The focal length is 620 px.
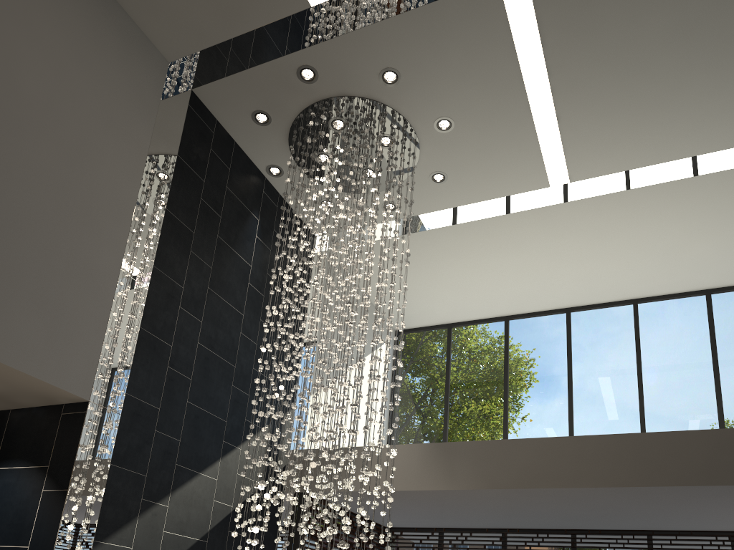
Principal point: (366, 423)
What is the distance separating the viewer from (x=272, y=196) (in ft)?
22.1

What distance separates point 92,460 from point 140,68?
3.23m

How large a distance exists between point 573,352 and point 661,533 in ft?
8.70

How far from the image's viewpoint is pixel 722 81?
16.7 ft

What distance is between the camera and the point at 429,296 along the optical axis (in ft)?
28.6

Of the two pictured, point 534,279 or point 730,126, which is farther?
point 534,279

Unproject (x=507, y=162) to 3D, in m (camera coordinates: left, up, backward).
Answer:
(-1.39, 2.60, -6.15)

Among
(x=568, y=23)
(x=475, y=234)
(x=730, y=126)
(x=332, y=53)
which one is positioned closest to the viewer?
(x=568, y=23)

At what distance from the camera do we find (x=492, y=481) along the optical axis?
5999 mm

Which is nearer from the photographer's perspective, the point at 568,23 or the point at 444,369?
the point at 568,23

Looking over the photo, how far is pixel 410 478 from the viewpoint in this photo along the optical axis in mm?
6373

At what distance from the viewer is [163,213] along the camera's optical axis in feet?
17.0

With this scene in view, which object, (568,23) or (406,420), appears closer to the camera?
(568,23)

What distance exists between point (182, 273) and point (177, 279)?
96 millimetres

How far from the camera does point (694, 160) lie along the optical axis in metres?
5.93

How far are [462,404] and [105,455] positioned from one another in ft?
18.3

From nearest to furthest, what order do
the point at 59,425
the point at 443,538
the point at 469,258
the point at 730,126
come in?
the point at 59,425 → the point at 730,126 → the point at 469,258 → the point at 443,538

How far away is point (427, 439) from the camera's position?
901 centimetres

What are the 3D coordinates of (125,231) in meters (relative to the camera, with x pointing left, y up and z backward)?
(1.87, 1.49, -4.79)

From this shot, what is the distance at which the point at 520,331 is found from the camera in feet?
29.3

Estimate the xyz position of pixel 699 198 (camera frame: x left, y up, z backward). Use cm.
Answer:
(-346, 234, -641)

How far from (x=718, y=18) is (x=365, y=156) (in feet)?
9.89

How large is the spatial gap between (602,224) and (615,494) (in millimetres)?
3144
